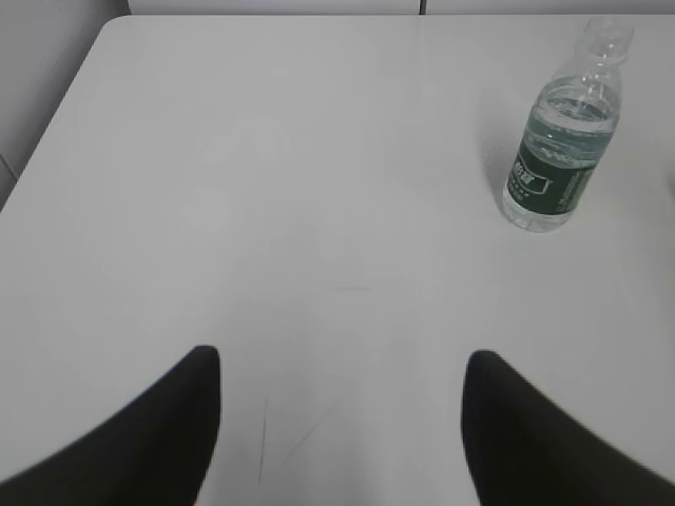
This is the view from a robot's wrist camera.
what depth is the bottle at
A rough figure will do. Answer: 15 inches
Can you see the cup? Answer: no
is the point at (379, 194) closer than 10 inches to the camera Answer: no
